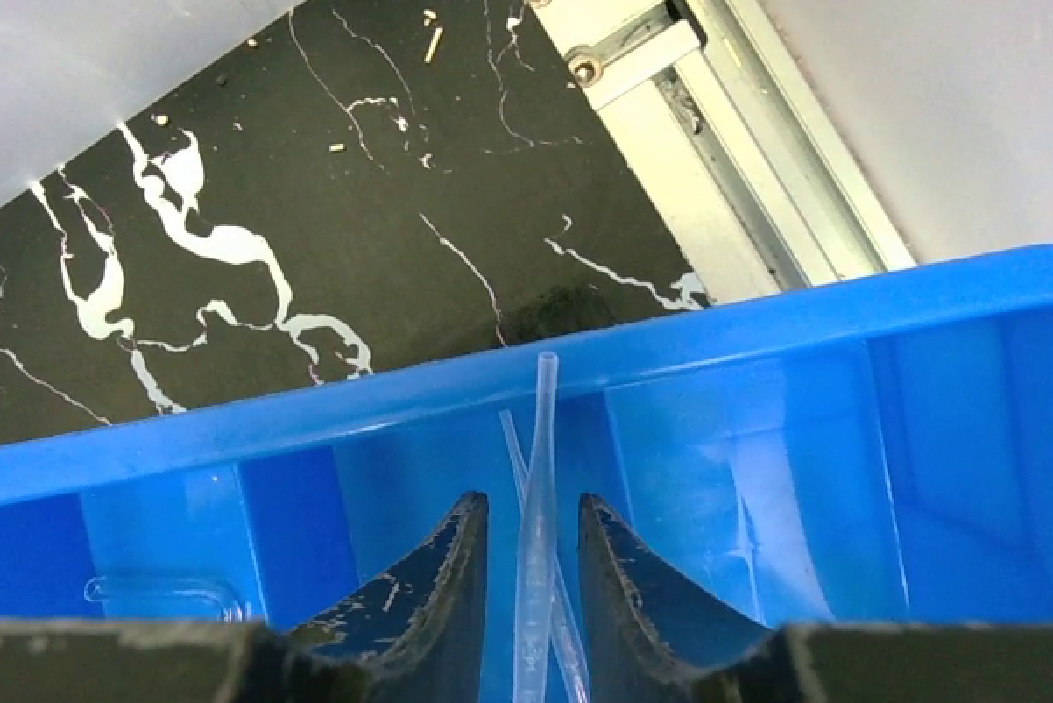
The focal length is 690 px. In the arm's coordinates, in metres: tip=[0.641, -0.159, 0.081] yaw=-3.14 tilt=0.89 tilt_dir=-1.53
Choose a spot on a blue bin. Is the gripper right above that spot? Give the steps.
Blue bin: pixel (864, 447)
Where the gripper would land: (546, 493)
Offset right in the image ≈ 0.094 m
Offset up in the image ≈ 0.013 m
Image right, in the arm's axes = (cos(yaw), sin(yaw)) = (cos(-3.14), sin(-3.14)) = (-1.000, -0.002)
Image up, in the arm's axes = (-sin(yaw), cos(yaw)) = (0.002, -1.000)
Move = offset right × image right + offset up × image up = 0.094 × (-1.000, -0.002) + 0.013 × (0.002, -1.000) = (-0.094, -0.013) m
Goal = tip + move = (0.641, -0.159) + (-0.094, -0.013) = (0.547, -0.172) m
Distance to move = √((-0.094)² + (-0.013)²) = 0.095 m
Lined up (within 0.02 m)? 0.095 ≥ 0.02, so no
